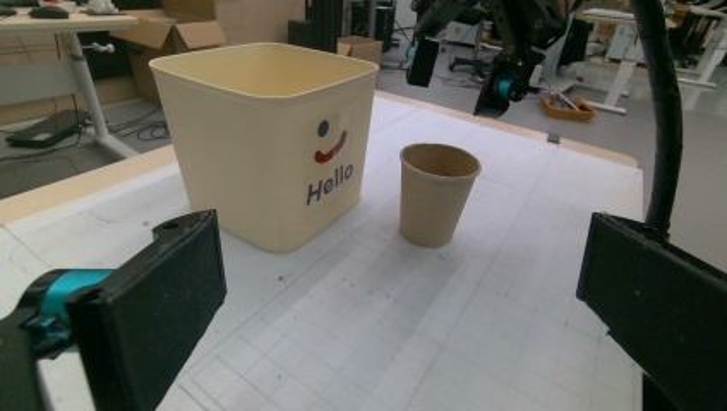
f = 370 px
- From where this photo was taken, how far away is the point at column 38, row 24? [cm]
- 124.0cm.
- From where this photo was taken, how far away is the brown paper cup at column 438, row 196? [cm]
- 32.4cm.
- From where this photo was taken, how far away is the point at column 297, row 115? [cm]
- 27.3cm.
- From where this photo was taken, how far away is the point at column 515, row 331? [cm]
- 28.7cm.
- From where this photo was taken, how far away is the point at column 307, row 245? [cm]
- 35.4cm.
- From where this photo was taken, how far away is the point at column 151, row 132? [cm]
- 203.6cm.
